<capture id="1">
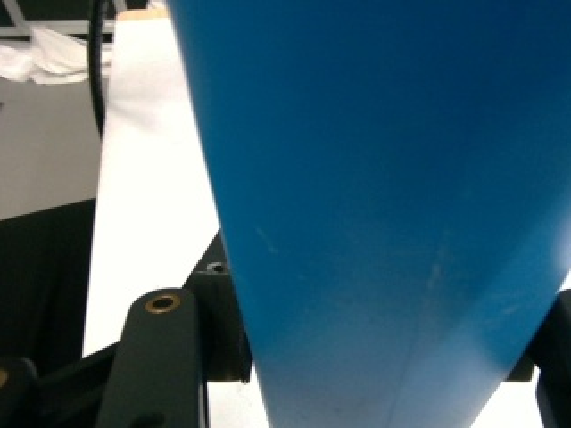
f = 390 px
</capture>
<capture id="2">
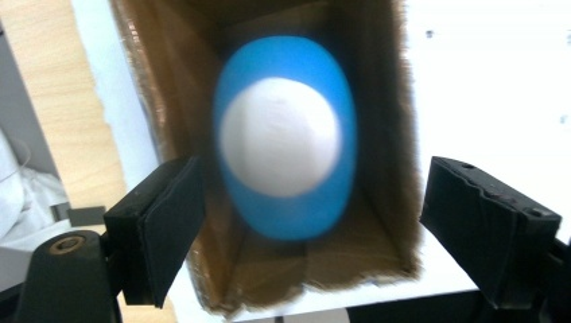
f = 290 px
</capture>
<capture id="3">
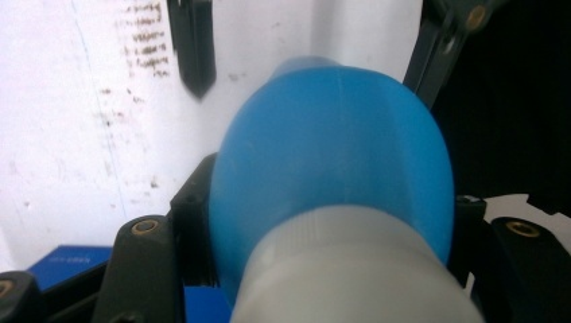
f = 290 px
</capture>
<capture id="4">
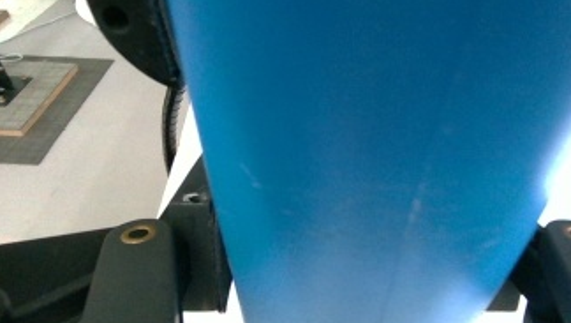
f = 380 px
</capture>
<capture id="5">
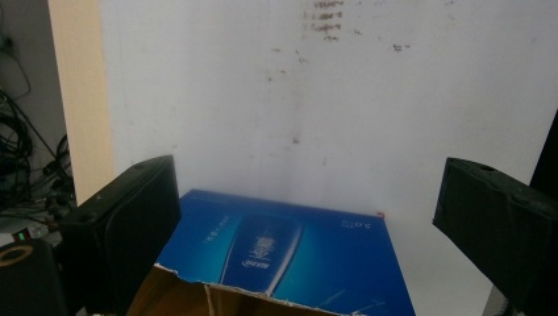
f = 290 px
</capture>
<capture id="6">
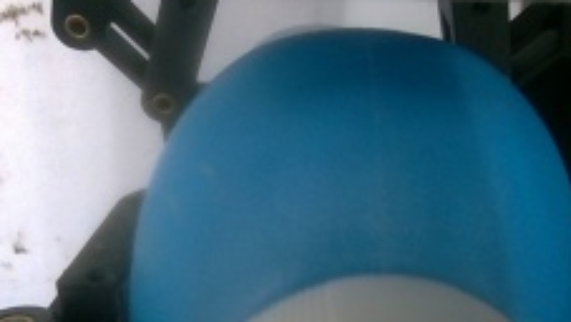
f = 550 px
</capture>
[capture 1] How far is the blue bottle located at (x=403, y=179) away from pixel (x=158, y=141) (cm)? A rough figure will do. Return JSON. {"value_cm": 33}
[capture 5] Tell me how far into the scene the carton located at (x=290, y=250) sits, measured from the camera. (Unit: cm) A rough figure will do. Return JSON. {"value_cm": 26}
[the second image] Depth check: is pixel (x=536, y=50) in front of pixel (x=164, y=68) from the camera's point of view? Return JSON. {"value": false}
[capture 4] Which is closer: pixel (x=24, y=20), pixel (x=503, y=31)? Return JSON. {"value": "pixel (x=503, y=31)"}
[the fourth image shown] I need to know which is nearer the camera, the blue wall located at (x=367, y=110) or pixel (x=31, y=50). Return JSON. {"value": "blue wall located at (x=367, y=110)"}
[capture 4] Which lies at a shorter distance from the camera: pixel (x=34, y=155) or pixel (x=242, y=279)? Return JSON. {"value": "pixel (x=242, y=279)"}
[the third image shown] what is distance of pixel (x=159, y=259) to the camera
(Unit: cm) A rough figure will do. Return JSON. {"value_cm": 6}
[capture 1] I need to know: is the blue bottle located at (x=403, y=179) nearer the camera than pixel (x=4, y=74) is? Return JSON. {"value": true}
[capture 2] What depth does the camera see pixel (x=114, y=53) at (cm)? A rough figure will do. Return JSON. {"value_cm": 27}
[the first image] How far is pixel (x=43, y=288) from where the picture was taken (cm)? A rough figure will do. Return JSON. {"value_cm": 38}
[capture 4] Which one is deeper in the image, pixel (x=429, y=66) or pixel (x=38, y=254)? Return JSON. {"value": "pixel (x=38, y=254)"}
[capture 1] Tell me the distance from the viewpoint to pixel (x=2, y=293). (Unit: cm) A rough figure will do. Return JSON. {"value_cm": 37}
